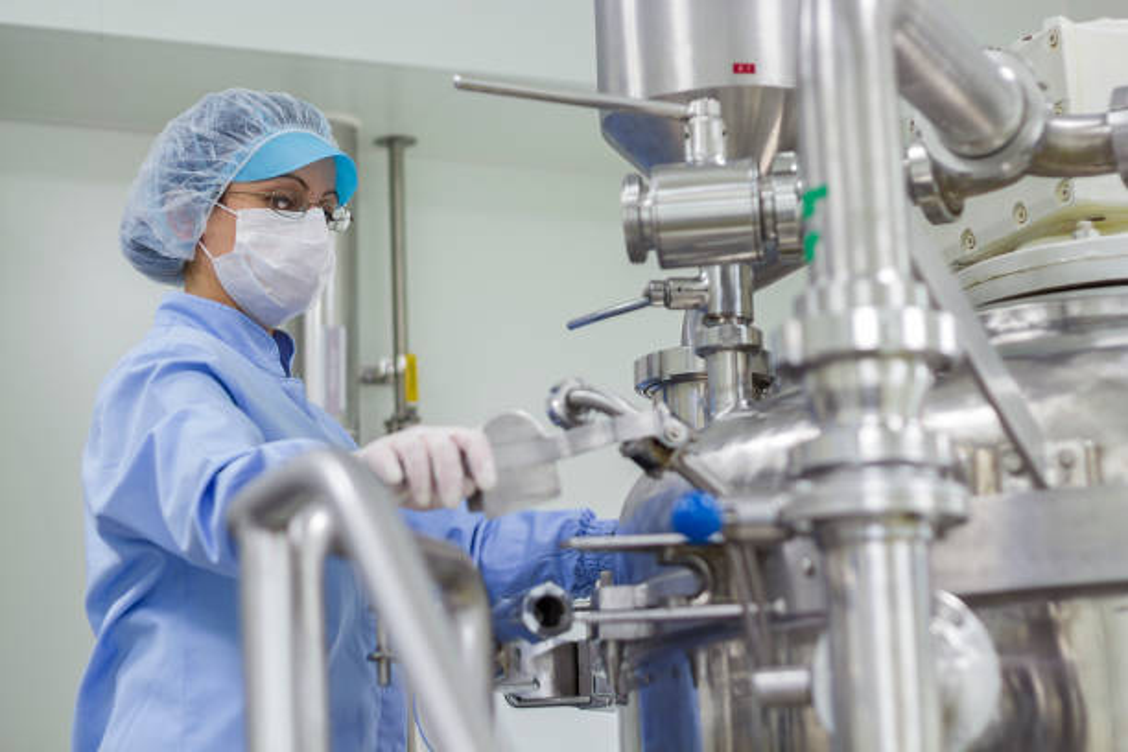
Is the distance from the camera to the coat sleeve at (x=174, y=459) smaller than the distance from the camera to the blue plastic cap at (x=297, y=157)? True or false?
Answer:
True
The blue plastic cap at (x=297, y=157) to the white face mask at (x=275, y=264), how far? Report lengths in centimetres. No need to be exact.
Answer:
The distance is about 15 cm.
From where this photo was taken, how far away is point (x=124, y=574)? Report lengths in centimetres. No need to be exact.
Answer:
Maybe 259 cm.
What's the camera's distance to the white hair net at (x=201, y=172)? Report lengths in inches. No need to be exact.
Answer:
About 114 in from the camera.
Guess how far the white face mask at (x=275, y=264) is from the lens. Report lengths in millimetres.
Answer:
Roughly 2863 mm.
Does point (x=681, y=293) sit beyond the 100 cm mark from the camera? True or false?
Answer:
True
